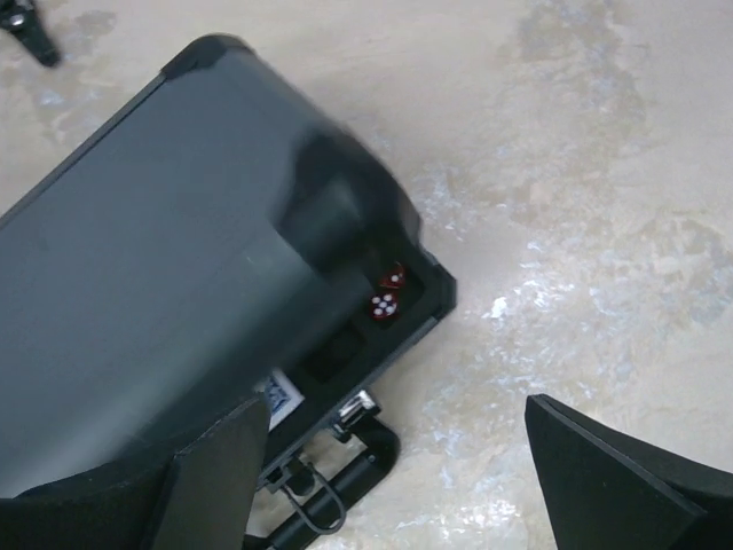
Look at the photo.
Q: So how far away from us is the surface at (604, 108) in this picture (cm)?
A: 36.2 cm
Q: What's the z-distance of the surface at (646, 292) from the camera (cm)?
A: 34.1 cm
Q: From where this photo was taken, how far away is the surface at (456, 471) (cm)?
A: 35.0 cm
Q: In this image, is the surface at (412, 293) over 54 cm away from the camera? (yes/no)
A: No
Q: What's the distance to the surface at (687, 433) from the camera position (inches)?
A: 12.8 in
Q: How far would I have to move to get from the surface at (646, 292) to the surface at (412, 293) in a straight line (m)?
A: 0.172 m
